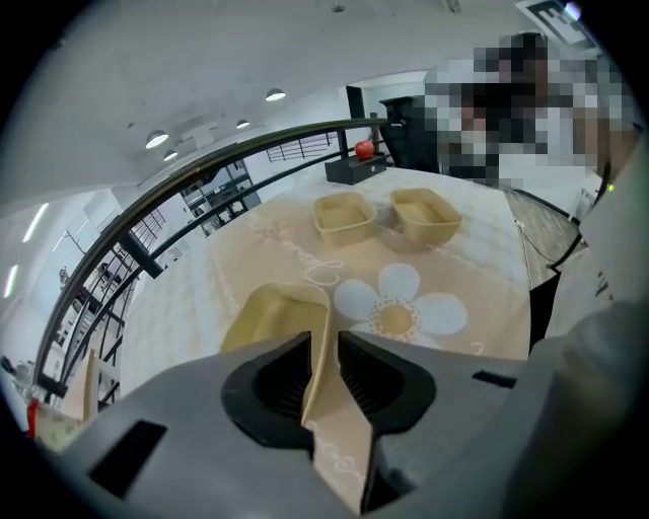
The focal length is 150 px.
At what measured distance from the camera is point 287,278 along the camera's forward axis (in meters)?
0.26

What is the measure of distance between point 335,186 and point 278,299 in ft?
1.61

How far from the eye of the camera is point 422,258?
23.3cm

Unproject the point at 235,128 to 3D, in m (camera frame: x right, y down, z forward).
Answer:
(-3.529, -5.075, 4.415)

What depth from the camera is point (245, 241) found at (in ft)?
1.26

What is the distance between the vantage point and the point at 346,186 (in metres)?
0.54

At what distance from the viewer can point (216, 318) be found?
22.2cm

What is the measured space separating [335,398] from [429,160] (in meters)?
1.21

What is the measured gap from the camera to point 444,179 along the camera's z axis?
0.46 metres

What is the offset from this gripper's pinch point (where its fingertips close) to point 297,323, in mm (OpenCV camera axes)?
(-46, 35, 82)

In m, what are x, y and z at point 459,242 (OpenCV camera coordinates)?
(0.255, -0.028, 0.237)

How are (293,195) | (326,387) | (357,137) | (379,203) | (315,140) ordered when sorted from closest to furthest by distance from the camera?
1. (326,387)
2. (379,203)
3. (293,195)
4. (357,137)
5. (315,140)

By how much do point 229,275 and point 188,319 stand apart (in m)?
0.13

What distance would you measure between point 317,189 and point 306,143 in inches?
230.88

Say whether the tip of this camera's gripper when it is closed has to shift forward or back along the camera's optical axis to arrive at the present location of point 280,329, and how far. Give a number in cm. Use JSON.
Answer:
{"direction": "forward", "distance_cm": 5.3}

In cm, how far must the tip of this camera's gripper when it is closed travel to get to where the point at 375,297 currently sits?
11.1

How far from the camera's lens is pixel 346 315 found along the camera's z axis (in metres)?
0.19

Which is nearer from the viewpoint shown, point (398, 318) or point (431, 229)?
point (398, 318)

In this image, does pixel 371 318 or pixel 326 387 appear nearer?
pixel 326 387

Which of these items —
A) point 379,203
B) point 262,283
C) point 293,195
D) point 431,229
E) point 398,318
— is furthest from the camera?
point 293,195

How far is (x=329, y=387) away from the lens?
0.441 ft

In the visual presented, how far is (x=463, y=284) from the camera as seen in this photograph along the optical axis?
181mm

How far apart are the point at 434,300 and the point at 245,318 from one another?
0.790 feet

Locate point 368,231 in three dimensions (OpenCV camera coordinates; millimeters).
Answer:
(80, -49, 282)

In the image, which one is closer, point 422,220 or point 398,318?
point 398,318

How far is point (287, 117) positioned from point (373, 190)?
6512mm

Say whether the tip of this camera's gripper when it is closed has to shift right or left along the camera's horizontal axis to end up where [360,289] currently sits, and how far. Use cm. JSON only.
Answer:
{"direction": "right", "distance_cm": 4.2}
